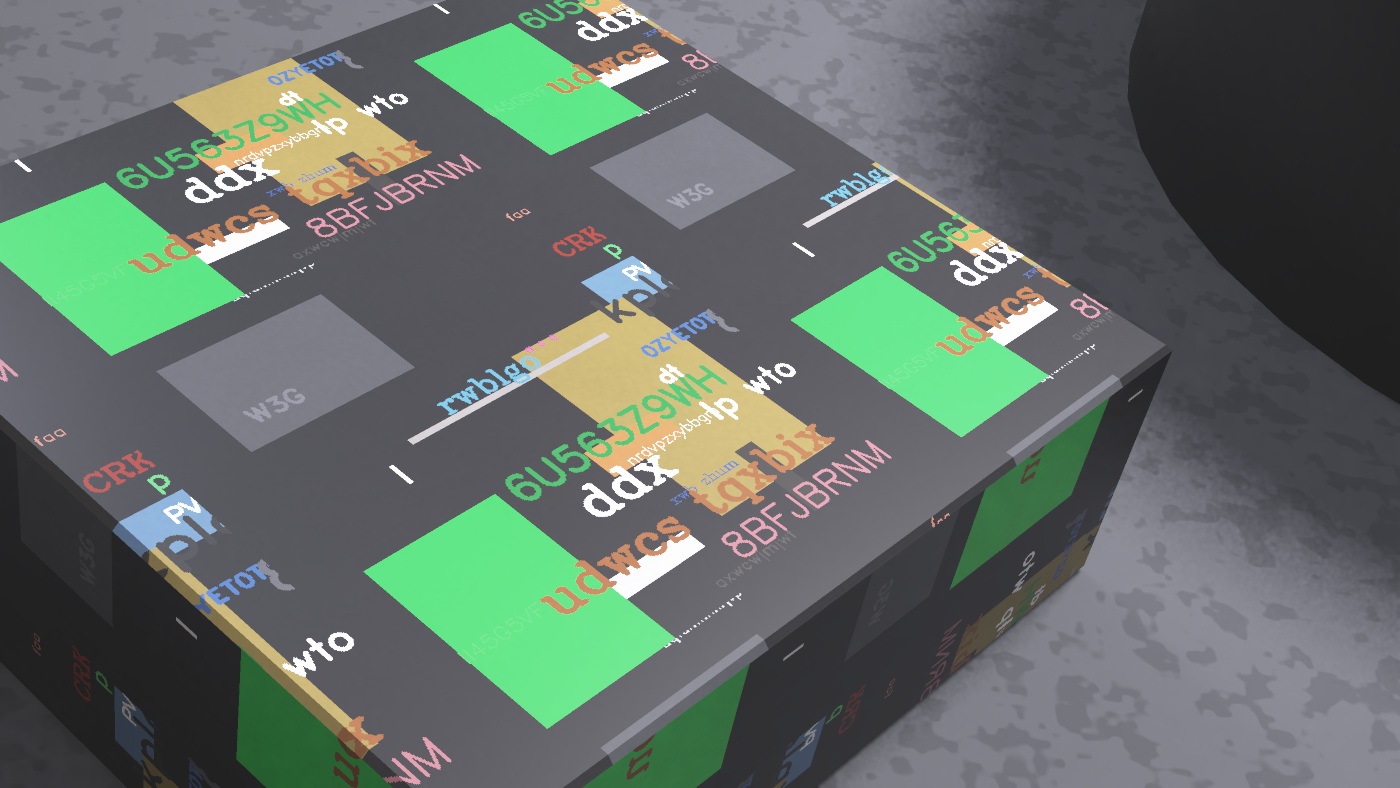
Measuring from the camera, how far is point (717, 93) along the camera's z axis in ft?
0.95

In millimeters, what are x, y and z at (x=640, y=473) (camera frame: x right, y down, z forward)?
(-7, 9, 229)

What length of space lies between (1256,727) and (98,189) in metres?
0.16

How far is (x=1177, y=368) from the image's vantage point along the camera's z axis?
1.080ft

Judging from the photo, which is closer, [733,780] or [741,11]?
[733,780]

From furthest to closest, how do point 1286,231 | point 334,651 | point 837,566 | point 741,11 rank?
point 741,11
point 1286,231
point 837,566
point 334,651

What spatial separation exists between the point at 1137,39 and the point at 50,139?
199 mm

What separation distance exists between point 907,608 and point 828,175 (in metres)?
0.07

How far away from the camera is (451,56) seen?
0.939 feet

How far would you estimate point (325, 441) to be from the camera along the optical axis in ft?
0.74

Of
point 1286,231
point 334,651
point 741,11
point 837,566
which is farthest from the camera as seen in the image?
point 741,11

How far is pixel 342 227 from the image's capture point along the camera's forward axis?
0.831 feet

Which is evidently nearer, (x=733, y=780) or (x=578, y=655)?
(x=578, y=655)

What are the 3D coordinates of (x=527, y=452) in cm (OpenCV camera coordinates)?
(-1.9, 0.6, 22.9)

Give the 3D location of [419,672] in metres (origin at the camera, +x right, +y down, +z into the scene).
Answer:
(-0.027, 0.027, 0.202)

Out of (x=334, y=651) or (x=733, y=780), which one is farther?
(x=733, y=780)

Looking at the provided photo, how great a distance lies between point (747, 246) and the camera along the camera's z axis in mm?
264

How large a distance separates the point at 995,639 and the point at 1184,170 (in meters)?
0.12

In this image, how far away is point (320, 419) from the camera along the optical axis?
0.744 feet

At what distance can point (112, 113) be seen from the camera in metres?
0.33

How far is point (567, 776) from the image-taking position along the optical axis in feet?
0.64

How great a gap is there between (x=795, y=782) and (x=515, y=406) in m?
0.06

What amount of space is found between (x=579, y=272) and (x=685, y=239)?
0.053ft
